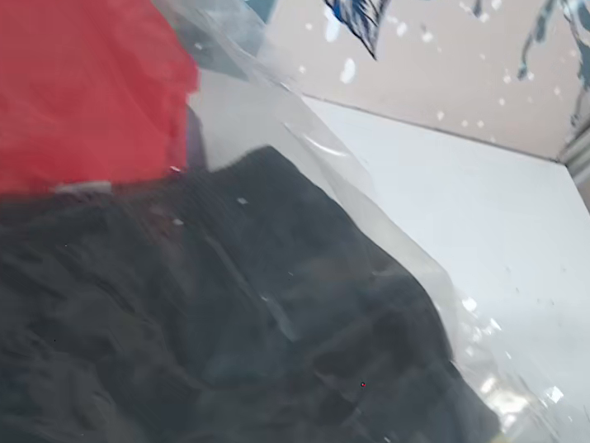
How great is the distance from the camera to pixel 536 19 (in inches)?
26.78

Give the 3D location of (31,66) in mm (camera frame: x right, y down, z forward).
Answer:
(-140, -78, 331)

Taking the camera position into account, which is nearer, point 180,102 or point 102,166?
point 102,166

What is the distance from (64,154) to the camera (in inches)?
12.64

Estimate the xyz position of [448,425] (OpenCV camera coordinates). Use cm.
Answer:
(9.2, 11.3, 31.5)

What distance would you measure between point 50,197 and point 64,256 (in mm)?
33

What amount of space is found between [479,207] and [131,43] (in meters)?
0.458

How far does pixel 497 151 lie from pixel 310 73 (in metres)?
0.306

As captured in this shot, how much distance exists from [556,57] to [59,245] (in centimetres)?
68.8

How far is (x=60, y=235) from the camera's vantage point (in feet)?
0.986

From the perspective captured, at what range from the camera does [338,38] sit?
0.631m

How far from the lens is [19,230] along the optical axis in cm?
29.4

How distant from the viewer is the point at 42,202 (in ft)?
1.003

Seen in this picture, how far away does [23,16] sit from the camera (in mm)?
342

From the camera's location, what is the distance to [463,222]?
642mm

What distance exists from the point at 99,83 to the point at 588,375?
0.567 m

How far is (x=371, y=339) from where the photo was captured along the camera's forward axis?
1.051 feet

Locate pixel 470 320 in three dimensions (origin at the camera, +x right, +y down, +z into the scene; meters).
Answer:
(0.184, 0.096, 0.552)

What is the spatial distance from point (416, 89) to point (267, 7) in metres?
0.230
